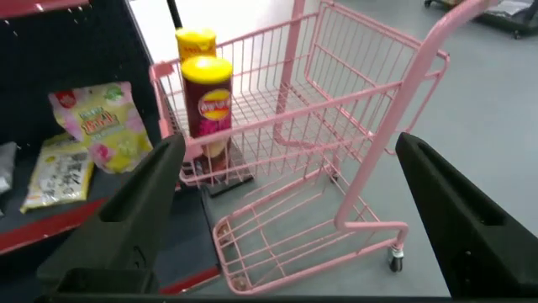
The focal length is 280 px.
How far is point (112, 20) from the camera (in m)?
0.67
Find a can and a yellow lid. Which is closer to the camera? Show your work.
Can: at (197, 40), depth ≈ 45.9 cm
Yellow lid: at (206, 70), depth ≈ 35.6 cm
Depths: 35.6 < 45.9
Answer: yellow lid
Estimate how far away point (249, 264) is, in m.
0.98
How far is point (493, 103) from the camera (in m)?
1.60
